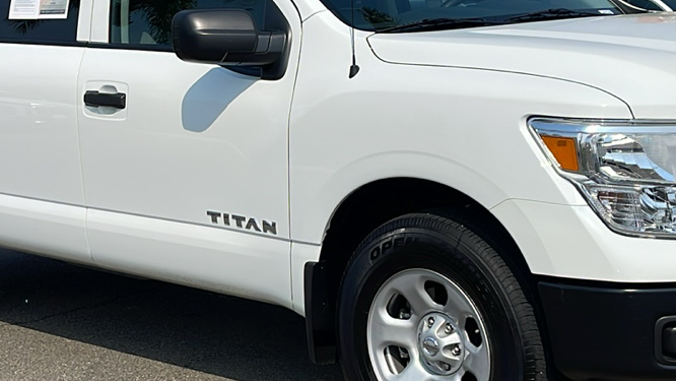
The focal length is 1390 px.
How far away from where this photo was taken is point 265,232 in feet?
17.5

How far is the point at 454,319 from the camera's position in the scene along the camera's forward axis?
4.76 meters

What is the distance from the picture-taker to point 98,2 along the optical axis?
19.8ft

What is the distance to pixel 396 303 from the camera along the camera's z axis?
4.98 meters

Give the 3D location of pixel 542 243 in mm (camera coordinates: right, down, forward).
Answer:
(644, 166, 4372)

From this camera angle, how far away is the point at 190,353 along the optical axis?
654 centimetres

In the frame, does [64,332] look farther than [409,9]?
Yes

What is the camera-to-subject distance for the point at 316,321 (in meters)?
5.17

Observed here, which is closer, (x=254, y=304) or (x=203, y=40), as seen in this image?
(x=203, y=40)

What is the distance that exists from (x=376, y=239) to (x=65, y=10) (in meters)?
2.11

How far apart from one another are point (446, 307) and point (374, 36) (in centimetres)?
102

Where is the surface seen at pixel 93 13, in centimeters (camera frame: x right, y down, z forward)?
(-106, -77, 604)

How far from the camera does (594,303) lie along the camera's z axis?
14.0ft

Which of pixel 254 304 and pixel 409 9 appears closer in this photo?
pixel 409 9

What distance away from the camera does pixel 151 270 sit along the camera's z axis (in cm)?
584

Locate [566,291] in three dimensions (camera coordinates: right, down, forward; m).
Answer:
(0.71, 0.31, 4.32)

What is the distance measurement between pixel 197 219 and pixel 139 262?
43 cm

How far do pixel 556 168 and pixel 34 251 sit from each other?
3.02m

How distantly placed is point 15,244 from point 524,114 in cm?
303

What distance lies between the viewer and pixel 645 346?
167 inches

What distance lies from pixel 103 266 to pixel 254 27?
1.56 m
